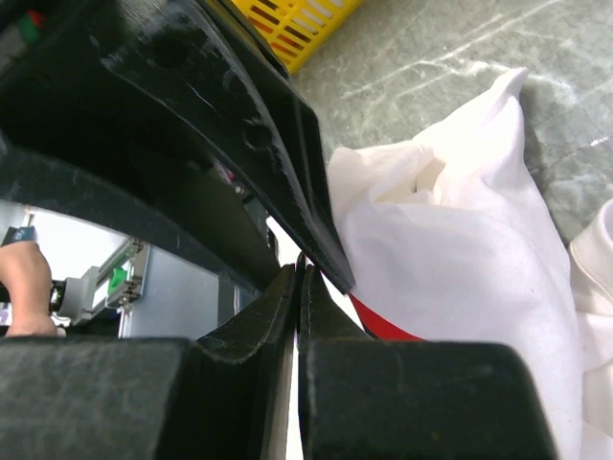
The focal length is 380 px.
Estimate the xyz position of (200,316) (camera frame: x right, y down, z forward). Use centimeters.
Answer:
(-17.0, 13.3, 56.6)

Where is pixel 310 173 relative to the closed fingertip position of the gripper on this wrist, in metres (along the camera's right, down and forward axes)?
(0.004, -0.041, 0.011)

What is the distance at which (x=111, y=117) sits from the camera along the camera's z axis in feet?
0.35

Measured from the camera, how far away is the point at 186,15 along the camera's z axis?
0.07 metres

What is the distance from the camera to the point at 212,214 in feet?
0.46

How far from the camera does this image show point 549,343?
14.9cm

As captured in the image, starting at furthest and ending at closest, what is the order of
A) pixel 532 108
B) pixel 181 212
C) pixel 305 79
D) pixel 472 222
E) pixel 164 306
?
pixel 164 306
pixel 305 79
pixel 532 108
pixel 472 222
pixel 181 212

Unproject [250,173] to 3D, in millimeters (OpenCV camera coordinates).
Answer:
(-19, -16, 114)

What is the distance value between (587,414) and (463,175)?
0.14m

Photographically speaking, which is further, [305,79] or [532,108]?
[305,79]

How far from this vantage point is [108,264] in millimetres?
984

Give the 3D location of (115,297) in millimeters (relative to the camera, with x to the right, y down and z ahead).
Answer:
(-456, 159, 861)

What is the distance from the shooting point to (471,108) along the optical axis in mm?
300

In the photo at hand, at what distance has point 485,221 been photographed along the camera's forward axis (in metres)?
0.18

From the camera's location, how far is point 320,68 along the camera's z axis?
1.642 feet

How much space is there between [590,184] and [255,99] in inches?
9.03

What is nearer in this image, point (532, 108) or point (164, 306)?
point (532, 108)

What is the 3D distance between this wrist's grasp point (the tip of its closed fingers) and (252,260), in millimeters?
20

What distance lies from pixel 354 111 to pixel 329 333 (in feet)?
1.23

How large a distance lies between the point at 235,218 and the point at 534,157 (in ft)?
0.71

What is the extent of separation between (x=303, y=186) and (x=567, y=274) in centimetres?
13.6

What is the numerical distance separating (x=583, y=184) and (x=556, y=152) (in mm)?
29

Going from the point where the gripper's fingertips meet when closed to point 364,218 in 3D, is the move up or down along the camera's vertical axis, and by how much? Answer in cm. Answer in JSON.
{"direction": "up", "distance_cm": 2.3}

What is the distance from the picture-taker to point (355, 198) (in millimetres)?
173

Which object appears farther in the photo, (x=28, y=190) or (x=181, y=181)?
(x=181, y=181)

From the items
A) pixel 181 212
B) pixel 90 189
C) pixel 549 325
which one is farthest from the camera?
pixel 549 325

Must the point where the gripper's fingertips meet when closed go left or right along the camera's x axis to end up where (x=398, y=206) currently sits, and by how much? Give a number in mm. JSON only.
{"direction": "right", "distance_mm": 46}
